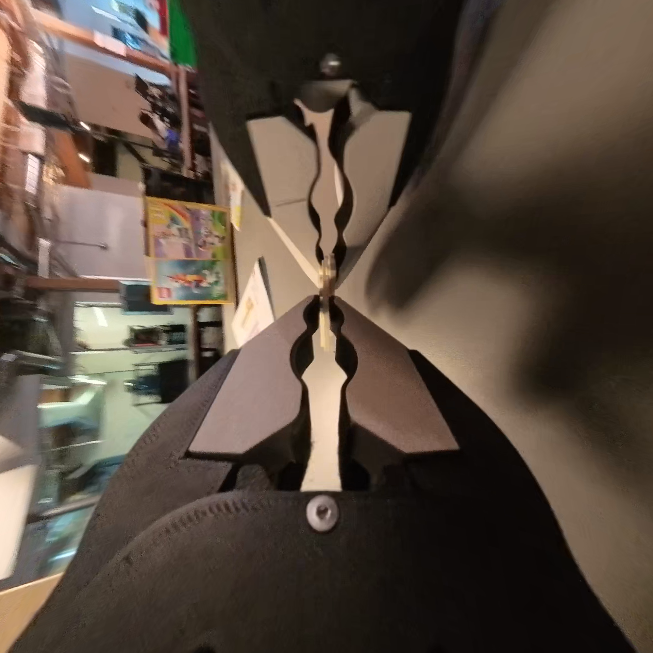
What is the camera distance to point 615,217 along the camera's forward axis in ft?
0.273

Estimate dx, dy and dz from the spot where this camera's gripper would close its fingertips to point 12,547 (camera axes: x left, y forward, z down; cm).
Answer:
(53.6, 31.5, 39.3)

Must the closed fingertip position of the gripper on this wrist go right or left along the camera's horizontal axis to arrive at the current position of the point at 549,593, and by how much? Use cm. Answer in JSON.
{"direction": "right", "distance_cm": 3.3}

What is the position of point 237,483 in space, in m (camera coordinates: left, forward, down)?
(0.019, 0.059, 0.034)

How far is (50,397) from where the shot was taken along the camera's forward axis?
4744 mm

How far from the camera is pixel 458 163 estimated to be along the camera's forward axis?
0.126m

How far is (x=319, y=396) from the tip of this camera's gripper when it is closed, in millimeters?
126

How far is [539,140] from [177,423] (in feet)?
0.493

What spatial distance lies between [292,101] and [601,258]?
0.387 ft

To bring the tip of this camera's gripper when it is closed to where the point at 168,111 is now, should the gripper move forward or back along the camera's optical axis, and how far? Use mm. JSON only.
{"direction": "forward", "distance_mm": 2626}

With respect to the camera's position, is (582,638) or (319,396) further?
(319,396)

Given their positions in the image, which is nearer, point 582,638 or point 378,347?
point 582,638

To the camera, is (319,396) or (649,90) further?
(319,396)

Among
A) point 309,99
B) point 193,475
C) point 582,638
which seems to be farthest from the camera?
point 309,99

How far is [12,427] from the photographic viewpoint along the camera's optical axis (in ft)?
11.672

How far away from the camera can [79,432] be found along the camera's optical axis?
15.983 ft

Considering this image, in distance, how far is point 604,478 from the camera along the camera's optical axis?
0.087 metres

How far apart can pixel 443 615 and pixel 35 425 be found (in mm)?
5513

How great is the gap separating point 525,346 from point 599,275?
32 millimetres

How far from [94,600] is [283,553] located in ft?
0.092

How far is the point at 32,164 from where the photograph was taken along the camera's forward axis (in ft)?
14.789

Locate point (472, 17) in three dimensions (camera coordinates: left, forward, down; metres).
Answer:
(-0.063, 0.118, -0.133)

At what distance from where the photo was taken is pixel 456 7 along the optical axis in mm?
88

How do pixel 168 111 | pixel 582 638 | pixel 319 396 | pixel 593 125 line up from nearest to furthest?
pixel 582 638 < pixel 593 125 < pixel 319 396 < pixel 168 111

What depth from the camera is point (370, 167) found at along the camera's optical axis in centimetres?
12.2

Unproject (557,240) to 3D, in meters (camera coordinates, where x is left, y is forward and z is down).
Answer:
(-0.081, 0.096, -0.030)

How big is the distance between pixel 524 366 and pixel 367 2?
0.132 metres
